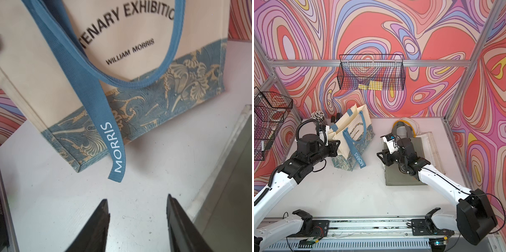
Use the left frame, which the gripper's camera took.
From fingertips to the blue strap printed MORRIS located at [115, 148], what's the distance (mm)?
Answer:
149 millimetres
